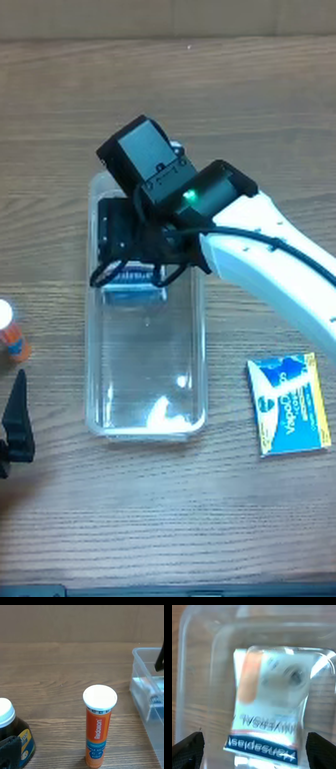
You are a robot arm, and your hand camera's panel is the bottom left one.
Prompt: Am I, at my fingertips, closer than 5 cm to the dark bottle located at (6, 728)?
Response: No

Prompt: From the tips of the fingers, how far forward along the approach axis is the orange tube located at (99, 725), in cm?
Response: 5.3

